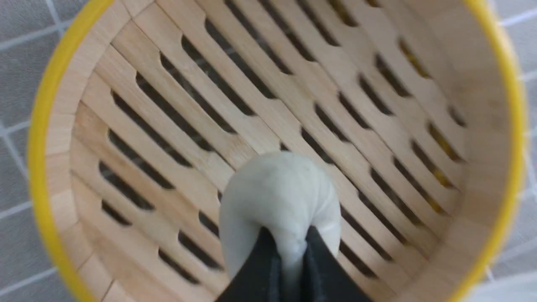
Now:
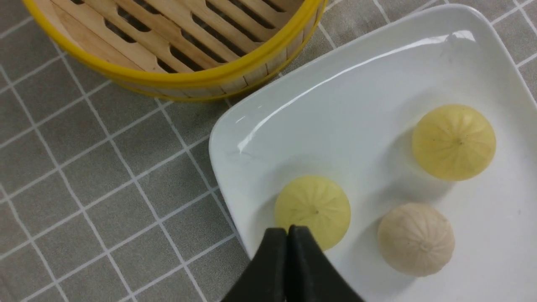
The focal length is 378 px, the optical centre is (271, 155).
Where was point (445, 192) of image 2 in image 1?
out of view
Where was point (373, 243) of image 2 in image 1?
out of view
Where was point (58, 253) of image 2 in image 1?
out of view
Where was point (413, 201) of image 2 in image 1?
out of view
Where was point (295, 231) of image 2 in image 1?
on the gripper
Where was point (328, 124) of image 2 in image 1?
out of view
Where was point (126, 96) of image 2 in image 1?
out of view
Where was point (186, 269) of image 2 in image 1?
out of view
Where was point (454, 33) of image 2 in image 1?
out of view
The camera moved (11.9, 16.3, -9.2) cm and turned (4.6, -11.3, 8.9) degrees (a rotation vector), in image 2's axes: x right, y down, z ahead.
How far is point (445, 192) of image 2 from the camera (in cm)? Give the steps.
In image 1: out of view, so can't triangulate
Depth by eye ≈ 30.4 cm
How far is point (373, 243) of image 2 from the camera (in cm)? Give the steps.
In image 1: out of view, so can't triangulate
Depth by eye ≈ 29.9 cm
